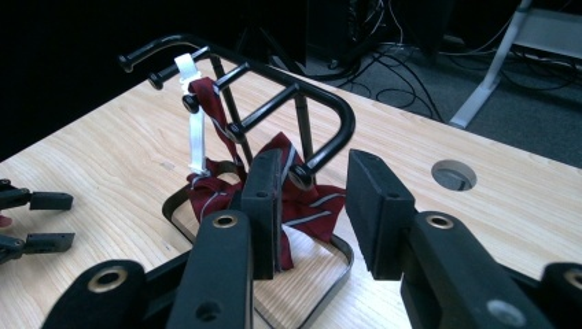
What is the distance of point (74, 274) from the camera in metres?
0.314

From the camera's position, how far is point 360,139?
1.354 ft

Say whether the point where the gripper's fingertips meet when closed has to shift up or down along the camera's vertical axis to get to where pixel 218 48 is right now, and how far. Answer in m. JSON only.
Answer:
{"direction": "up", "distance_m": 0.091}

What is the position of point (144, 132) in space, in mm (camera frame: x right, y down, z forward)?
(-229, -50, 467)

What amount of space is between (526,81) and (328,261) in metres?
1.742

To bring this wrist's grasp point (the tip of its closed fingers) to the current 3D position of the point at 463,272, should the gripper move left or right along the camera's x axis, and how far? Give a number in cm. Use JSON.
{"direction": "right", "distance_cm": 2.2}

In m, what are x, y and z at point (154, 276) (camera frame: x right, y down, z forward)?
(-0.029, 0.024, 0.063)

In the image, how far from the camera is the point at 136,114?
1.644 feet

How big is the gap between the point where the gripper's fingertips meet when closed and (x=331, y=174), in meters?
0.264

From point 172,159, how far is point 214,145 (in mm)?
62

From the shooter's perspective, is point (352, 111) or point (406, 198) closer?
point (406, 198)

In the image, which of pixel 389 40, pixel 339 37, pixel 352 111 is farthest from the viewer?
pixel 389 40

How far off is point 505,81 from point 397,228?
1837mm

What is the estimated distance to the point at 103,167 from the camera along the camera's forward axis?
1.384 feet

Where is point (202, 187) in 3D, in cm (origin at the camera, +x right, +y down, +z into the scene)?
(-7.7, 2.0, 26.3)

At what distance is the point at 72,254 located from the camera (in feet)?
1.086

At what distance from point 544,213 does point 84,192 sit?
546 millimetres

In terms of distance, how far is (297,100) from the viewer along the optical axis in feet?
0.603

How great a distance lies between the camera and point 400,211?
0.243 feet

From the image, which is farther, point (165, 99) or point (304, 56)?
point (304, 56)

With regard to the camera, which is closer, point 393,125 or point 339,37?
point 393,125

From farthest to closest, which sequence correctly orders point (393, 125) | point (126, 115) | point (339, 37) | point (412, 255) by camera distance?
point (339, 37), point (126, 115), point (393, 125), point (412, 255)

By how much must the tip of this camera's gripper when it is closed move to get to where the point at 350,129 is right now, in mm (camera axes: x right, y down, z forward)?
(20, -23, 33)

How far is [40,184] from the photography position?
0.412 metres

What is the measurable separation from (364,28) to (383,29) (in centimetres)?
12.0

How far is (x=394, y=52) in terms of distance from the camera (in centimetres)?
178.6

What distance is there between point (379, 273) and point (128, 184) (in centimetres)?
39.6
